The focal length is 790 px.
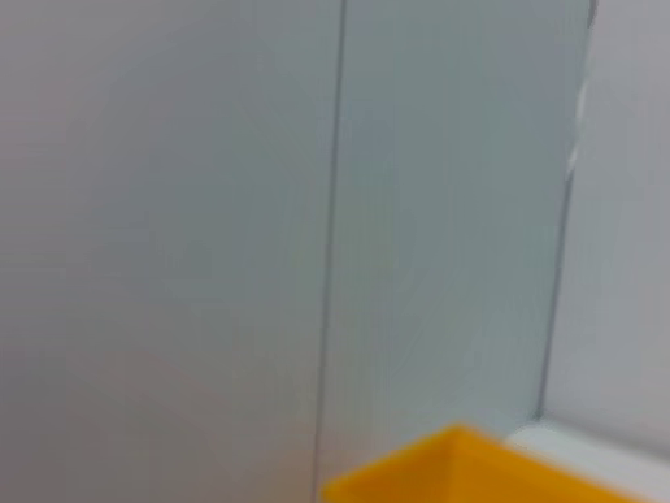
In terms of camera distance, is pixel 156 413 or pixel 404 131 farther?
pixel 404 131

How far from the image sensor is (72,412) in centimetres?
40.0

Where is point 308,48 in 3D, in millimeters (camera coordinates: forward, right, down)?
(496, -17, -127)

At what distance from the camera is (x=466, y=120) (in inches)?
26.42

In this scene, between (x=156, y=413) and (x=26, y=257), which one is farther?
(x=156, y=413)

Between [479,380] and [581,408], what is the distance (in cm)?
16.9

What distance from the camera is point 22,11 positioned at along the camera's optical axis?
1.122 feet

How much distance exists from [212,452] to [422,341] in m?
0.246

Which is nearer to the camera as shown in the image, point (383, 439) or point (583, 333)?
point (383, 439)

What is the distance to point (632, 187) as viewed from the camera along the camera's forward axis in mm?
822

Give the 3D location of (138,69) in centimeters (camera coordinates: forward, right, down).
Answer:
(39.6, -9.9, -9.2)

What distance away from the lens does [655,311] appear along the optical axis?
82.5 cm

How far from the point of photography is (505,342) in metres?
0.822

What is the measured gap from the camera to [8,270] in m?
0.359

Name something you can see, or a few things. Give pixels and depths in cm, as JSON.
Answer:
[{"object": "pale panelled wall", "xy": [160, 195], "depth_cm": 42.1}]

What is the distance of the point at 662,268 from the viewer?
32.11 inches

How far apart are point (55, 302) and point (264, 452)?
0.206 metres

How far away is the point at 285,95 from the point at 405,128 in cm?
14.0
